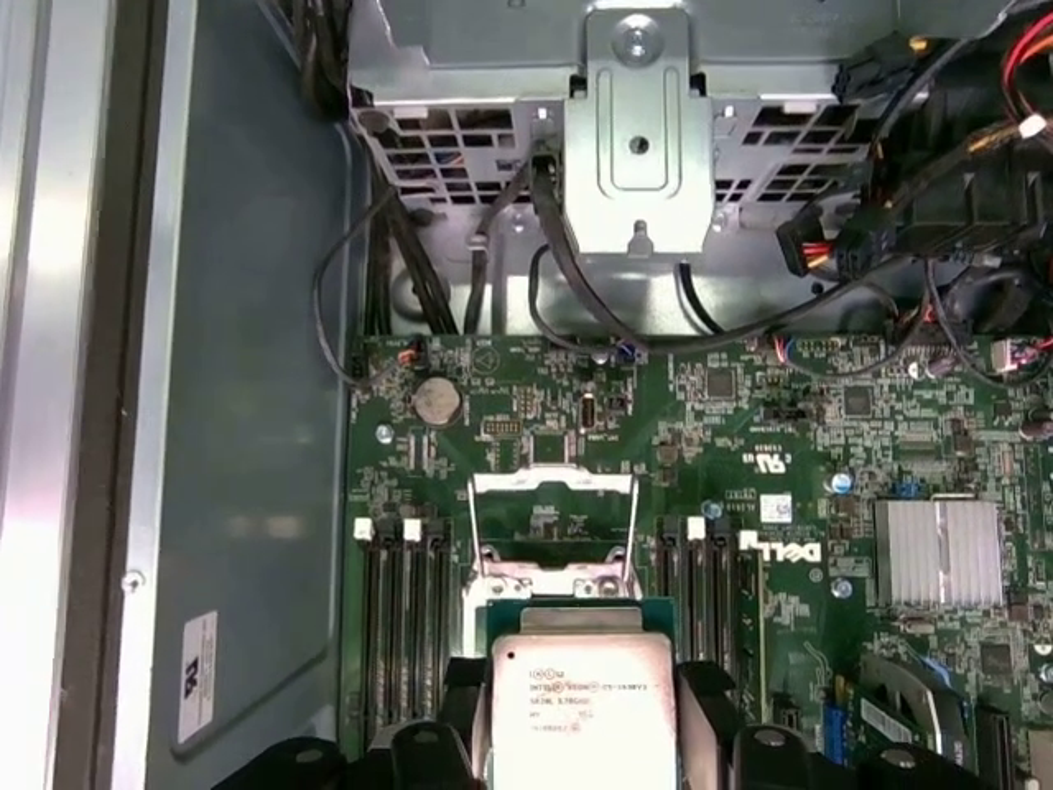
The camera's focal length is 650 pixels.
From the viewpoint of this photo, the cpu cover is 11.1 inches away.
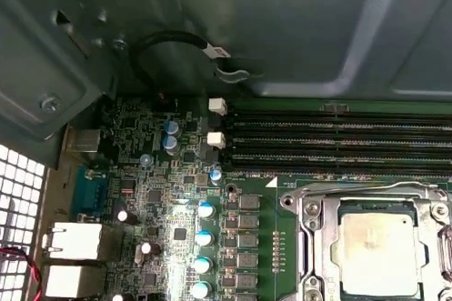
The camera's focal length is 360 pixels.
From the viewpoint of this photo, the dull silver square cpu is 7.3 inches away.
